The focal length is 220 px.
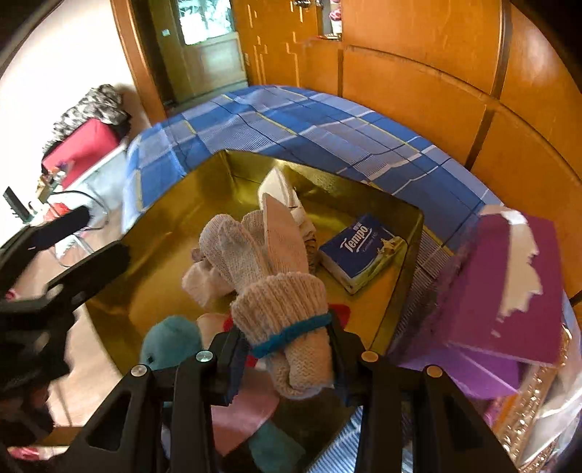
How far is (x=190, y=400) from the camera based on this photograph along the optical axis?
5.2 cm

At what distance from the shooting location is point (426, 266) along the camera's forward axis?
8.26 inches

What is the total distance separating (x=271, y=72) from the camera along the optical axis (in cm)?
116.5

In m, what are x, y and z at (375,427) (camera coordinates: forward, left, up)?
(0.043, -0.024, -0.047)

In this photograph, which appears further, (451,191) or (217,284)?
(451,191)

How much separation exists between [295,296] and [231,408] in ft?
0.311

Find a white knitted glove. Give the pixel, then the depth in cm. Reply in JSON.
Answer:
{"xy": [276, 291], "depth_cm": 9.2}

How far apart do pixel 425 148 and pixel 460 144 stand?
0.277 feet

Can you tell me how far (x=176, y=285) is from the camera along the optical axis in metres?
0.233

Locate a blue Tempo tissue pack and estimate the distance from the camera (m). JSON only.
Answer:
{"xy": [363, 250], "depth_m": 0.197}

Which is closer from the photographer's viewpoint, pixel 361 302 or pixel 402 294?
pixel 402 294

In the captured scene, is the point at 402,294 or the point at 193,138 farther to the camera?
the point at 193,138

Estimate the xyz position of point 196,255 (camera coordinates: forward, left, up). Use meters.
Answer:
(0.196, 0.082, -0.001)

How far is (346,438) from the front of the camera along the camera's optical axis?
0.132m

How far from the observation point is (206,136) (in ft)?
1.350

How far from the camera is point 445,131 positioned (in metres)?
0.310

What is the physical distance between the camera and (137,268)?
0.242 meters

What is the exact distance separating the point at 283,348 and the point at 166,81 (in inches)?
138.56

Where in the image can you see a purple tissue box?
(509,295)

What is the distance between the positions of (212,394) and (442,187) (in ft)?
1.209
